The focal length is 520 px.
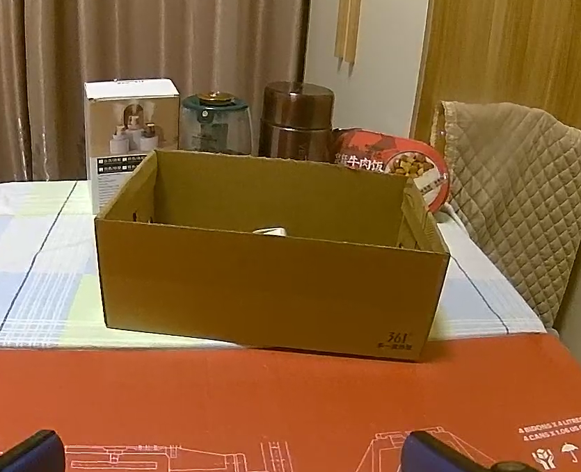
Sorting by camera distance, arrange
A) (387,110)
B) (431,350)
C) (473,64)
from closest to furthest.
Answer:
1. (431,350)
2. (473,64)
3. (387,110)

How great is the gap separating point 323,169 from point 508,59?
1.770 ft

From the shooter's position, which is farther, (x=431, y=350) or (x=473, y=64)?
(x=473, y=64)

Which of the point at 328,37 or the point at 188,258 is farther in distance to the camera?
the point at 328,37

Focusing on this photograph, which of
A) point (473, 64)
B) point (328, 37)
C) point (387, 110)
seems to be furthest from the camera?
point (328, 37)

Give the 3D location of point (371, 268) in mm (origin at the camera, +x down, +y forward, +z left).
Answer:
(29, 483, -76)

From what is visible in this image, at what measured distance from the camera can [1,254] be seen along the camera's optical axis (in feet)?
2.081

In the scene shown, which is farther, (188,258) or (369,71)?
(369,71)

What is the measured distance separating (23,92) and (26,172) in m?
0.282

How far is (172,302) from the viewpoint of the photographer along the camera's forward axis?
50.7 cm

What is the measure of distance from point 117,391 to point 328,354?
22.0 cm

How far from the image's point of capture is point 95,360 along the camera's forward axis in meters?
0.483

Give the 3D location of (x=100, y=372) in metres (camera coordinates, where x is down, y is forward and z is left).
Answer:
(0.131, 0.467, 0.184)

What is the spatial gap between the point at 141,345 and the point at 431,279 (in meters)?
0.299

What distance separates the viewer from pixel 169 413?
434 mm

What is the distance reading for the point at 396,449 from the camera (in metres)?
0.423

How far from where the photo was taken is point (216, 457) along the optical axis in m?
0.395

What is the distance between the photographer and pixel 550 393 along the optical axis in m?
0.508

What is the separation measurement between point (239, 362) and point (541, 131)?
79.4cm

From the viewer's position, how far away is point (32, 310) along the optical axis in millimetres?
536

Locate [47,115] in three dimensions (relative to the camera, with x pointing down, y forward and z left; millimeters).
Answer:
(-403, 1481, 747)

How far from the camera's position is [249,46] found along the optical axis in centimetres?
164.8

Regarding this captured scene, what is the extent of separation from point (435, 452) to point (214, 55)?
161.3 centimetres
